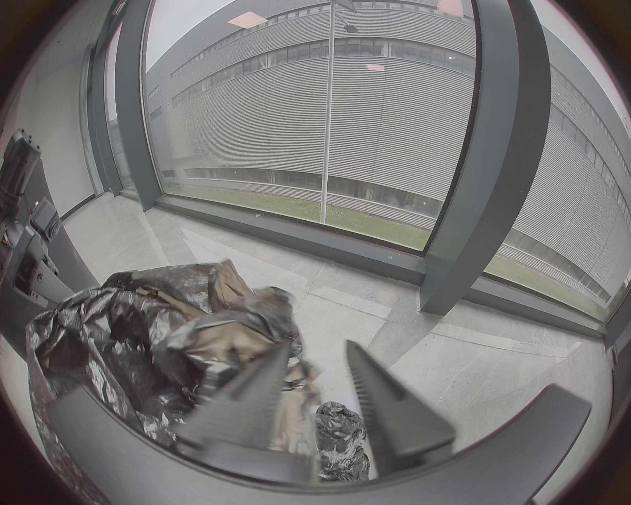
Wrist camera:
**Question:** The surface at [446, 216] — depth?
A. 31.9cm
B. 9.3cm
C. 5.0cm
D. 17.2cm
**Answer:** A

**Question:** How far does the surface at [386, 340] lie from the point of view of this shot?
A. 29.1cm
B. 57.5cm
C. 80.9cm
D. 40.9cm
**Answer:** A

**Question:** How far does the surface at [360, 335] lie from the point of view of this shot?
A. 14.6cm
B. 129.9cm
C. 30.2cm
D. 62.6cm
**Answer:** C

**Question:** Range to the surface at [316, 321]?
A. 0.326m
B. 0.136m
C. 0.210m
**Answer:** A

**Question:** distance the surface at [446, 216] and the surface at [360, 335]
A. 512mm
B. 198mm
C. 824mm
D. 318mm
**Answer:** D

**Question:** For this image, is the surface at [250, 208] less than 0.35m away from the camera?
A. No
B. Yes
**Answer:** A

